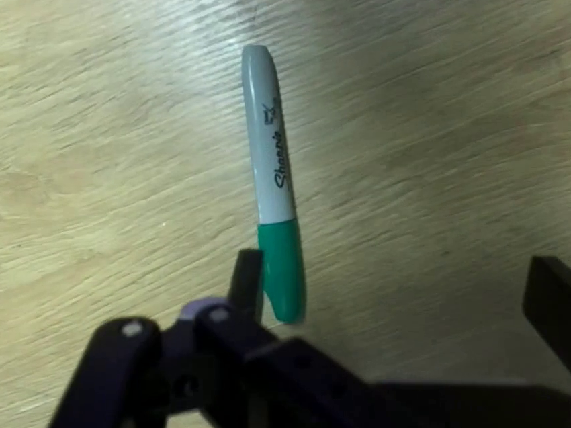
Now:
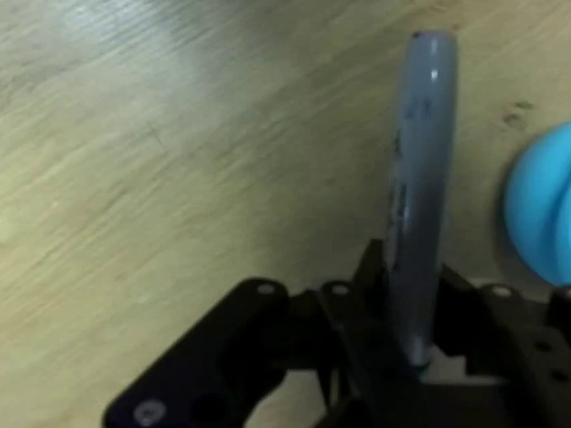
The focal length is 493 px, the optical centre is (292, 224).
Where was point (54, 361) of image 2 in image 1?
hidden
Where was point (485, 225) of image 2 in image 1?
out of view
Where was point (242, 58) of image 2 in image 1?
[377, 111]
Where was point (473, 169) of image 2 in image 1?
out of view
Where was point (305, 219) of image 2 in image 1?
[411, 286]
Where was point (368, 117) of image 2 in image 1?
[498, 190]
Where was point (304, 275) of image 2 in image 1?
[399, 347]
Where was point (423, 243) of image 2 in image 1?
moved
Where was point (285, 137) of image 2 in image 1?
[405, 196]
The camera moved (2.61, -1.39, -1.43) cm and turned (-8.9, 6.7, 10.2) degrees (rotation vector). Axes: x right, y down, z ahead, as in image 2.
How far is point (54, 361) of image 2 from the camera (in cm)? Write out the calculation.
In image 1: hidden, so can't triangulate
Estimated depth ≈ 29.0 cm
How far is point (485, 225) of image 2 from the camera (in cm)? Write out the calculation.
In image 1: out of view, so can't triangulate
Estimated depth ≈ 29.8 cm
